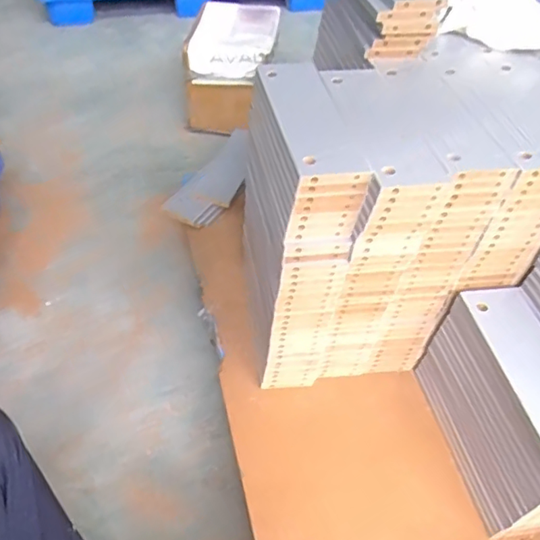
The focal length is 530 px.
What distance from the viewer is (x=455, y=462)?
0.753 m

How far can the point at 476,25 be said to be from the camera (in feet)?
2.732

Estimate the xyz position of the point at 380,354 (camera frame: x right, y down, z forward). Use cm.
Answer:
(16.7, 13.2, 82.0)

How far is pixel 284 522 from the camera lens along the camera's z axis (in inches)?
27.26

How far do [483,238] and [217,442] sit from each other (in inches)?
20.35

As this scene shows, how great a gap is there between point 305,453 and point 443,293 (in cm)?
29.6

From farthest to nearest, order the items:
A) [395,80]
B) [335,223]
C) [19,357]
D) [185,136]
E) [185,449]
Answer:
[185,136] > [19,357] > [185,449] > [395,80] > [335,223]

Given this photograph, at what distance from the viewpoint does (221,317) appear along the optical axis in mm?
935

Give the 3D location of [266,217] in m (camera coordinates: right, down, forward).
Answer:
(-0.008, -0.077, 0.827)

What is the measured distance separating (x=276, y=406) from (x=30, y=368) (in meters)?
0.489

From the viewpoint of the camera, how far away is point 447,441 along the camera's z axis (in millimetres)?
773

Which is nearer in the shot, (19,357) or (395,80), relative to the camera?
(395,80)

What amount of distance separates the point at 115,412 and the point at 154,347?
0.159m

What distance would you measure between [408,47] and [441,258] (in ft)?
1.003

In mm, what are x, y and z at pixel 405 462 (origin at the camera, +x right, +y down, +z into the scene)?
(193, 277, 753)

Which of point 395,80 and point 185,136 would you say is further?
point 185,136

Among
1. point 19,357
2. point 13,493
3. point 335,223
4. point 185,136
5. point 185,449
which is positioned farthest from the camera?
point 185,136

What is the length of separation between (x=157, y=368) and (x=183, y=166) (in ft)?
2.240

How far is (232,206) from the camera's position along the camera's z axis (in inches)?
42.45

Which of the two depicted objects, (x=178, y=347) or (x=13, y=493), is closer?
(x=13, y=493)

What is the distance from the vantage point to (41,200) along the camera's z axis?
136.1cm

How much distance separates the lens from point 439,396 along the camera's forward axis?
79.9 centimetres

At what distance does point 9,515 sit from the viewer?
42.2 cm
